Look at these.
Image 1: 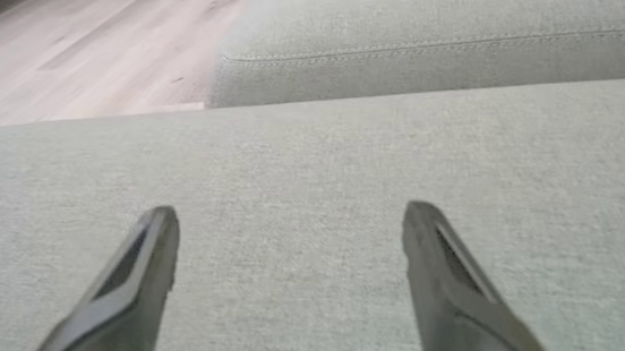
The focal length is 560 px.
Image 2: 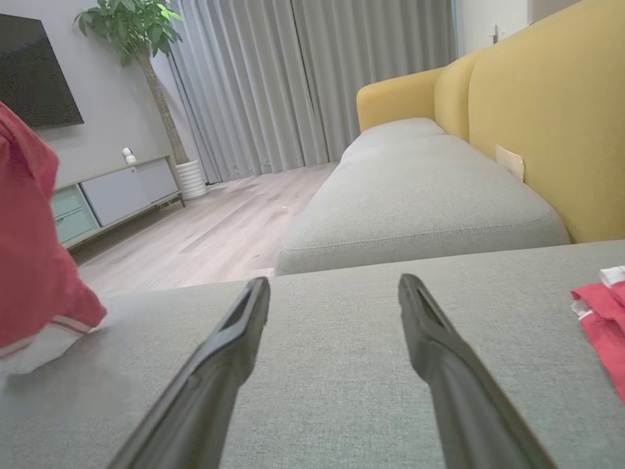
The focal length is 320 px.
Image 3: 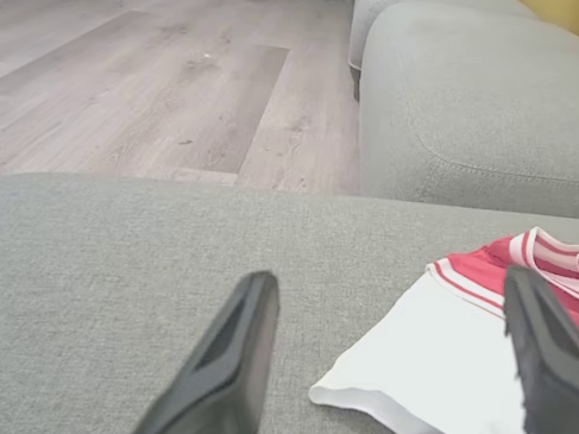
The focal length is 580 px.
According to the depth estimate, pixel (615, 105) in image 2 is 42.5 cm from the camera.
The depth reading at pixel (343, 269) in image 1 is 20.0 cm.
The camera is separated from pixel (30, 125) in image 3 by 148.3 cm.
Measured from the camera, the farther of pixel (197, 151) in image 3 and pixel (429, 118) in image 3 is pixel (197, 151) in image 3.
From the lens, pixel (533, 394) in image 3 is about 7.8 cm away.
